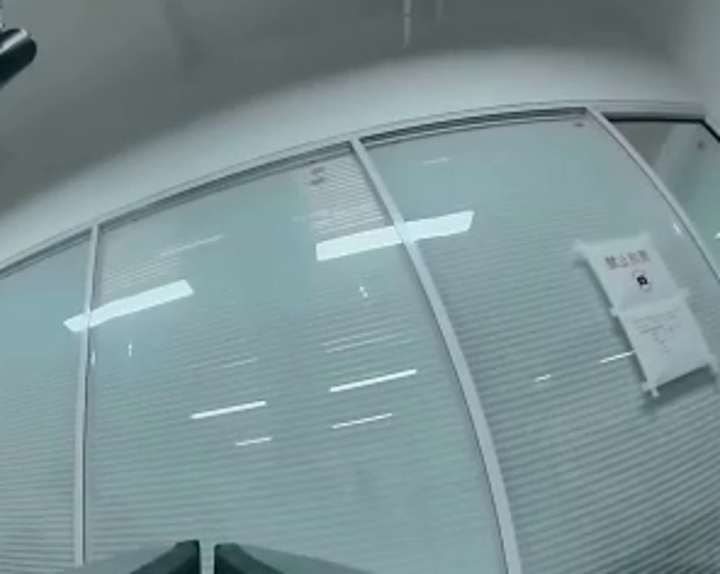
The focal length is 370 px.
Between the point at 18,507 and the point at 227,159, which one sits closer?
the point at 18,507

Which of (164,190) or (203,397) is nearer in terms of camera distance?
(203,397)

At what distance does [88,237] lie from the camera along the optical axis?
1.33 meters

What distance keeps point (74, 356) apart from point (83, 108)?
6.607 ft

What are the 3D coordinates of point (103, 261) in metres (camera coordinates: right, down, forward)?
(-1.009, -0.147, 1.254)

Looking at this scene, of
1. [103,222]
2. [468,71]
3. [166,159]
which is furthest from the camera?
[468,71]

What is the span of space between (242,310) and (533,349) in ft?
2.80

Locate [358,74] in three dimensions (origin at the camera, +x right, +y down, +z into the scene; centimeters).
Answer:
(5.4, -106.7, 186.8)

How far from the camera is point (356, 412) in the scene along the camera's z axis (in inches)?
37.44

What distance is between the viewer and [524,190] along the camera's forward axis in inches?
55.00

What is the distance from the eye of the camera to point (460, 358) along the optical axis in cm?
103.4

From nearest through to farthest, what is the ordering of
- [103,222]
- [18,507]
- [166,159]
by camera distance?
[18,507] < [103,222] < [166,159]

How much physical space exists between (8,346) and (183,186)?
1.04 m

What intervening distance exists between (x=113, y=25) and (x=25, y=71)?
26.58 inches

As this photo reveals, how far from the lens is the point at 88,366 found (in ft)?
3.25

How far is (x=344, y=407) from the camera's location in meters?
0.96

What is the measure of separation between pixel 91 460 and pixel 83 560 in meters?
0.32

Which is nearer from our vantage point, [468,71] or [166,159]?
[166,159]

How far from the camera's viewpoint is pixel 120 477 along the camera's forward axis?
0.80 m

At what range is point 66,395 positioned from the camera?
929 millimetres

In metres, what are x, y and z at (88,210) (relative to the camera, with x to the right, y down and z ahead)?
(-1.223, -0.428, 1.426)

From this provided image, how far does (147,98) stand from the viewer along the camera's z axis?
1.97 metres

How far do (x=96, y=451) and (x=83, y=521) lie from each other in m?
0.23
